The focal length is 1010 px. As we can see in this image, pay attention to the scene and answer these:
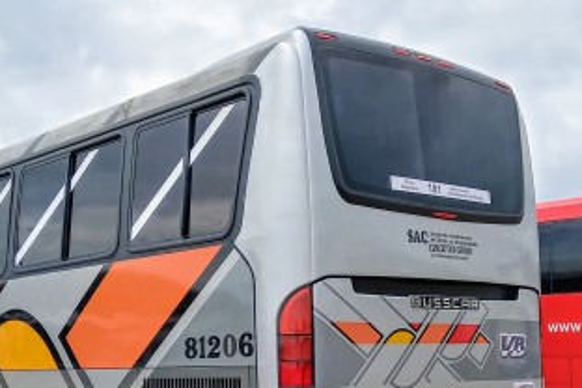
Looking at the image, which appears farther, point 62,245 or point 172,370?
point 62,245

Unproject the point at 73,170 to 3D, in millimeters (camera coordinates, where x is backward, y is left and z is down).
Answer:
(-8022, 1713, -181)

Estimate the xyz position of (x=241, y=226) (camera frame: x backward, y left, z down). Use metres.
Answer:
(-6.18, 0.30, 0.20)

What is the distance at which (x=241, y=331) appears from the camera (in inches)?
238

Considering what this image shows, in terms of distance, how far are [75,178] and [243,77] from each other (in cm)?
212

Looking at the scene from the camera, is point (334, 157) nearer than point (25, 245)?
Yes

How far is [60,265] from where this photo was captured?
7.85m

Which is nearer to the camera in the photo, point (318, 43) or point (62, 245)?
point (318, 43)

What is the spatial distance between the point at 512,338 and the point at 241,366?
2.15m

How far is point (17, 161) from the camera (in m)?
8.76

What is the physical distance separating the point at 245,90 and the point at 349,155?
80 cm

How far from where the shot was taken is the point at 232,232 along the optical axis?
6.24 meters

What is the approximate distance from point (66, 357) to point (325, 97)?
295 cm

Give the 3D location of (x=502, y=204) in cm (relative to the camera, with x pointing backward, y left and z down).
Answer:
(-727, -152, 7)

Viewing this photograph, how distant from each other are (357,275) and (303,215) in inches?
20.4

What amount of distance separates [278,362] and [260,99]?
1.64 meters

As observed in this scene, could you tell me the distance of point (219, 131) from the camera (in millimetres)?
6589

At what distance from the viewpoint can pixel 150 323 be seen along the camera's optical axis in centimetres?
680

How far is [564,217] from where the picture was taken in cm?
1291

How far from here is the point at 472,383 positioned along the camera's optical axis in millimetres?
6695

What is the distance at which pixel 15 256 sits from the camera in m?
8.46
